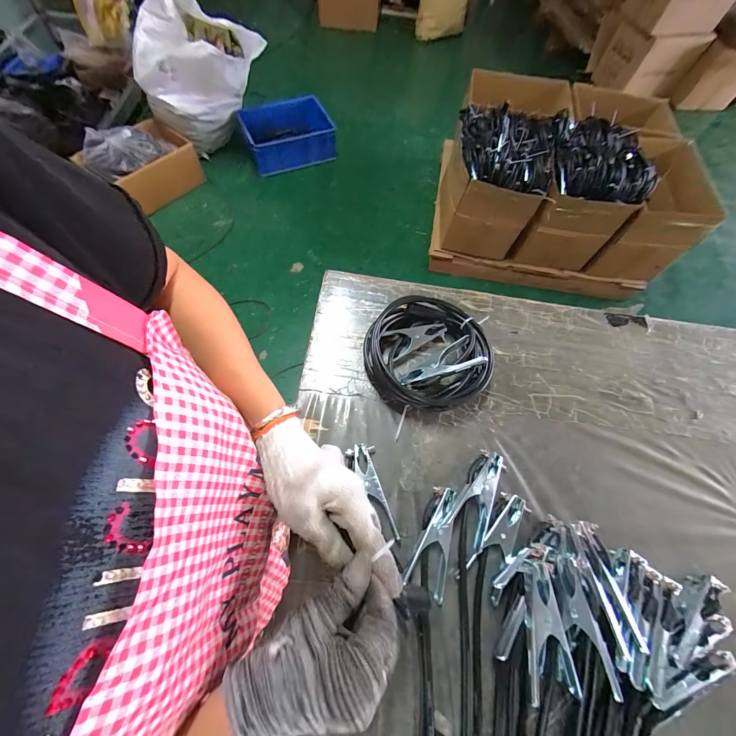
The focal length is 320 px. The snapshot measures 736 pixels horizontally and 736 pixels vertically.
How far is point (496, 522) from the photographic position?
44.6 cm

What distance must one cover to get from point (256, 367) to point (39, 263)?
0.169 meters

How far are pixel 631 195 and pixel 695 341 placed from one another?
77.3 centimetres

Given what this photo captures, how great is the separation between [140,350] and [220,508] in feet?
0.388

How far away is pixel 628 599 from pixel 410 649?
0.268m

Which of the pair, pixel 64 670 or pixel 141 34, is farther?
pixel 141 34

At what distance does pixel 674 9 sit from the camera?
1.435 metres

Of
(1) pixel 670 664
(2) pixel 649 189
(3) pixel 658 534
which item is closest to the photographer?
(1) pixel 670 664

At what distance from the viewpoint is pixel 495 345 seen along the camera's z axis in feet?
1.889

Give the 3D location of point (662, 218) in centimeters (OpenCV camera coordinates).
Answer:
(101.2, -51.5, 111.4)

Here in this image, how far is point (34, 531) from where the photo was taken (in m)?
0.135

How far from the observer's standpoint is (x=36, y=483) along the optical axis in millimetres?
138

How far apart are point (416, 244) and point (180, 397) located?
1589mm

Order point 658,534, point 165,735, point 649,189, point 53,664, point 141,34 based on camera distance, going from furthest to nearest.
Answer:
point 141,34
point 649,189
point 658,534
point 165,735
point 53,664

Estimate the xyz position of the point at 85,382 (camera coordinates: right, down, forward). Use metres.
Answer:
(-0.140, 0.007, 0.160)

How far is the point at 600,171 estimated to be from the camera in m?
1.063

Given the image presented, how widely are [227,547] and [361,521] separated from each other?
10.2cm

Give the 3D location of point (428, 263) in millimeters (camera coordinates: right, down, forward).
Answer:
(289, -499, 1544)

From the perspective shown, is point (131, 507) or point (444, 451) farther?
point (444, 451)

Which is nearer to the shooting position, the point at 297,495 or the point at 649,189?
the point at 297,495

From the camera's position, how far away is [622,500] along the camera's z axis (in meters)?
0.482

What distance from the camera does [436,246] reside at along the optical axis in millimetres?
1470

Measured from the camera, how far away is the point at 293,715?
19.4 centimetres
